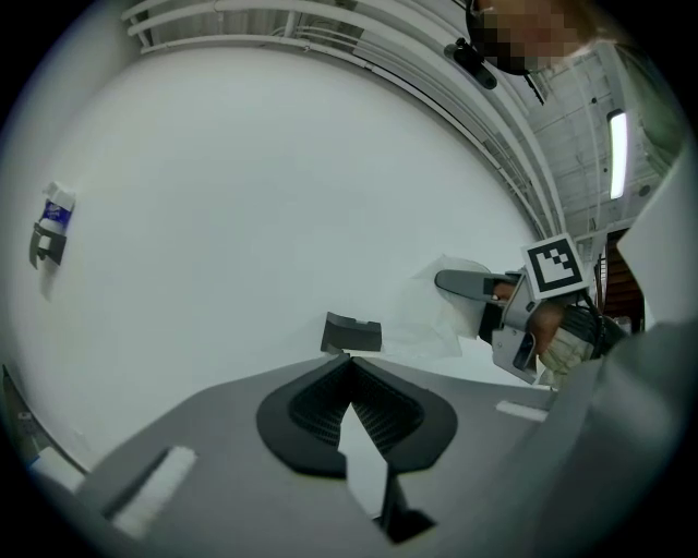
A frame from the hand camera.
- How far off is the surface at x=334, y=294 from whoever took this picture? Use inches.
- ~15.8 inches
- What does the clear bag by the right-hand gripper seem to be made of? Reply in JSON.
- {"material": "plastic"}
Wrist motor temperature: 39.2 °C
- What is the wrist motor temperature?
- 39.2 °C
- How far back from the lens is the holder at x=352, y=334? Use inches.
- ~15.2 inches
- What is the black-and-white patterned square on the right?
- A fiducial marker
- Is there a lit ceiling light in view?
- Yes, at the upper right.
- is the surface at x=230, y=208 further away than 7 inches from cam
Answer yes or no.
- yes
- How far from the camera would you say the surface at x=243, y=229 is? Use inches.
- ~13.6 inches
